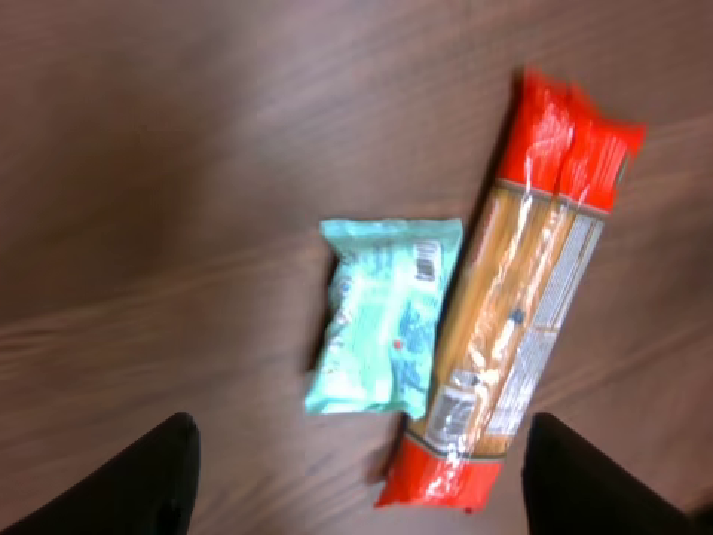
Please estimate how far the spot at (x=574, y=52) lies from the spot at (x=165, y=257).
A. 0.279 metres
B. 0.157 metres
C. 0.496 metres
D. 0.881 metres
A
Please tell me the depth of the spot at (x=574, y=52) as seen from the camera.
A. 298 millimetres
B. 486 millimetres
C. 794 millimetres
A
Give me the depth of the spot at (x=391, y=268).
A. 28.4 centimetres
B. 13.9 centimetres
A
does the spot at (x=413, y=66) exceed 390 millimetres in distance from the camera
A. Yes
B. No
B
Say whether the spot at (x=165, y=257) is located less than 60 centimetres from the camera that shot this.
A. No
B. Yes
B
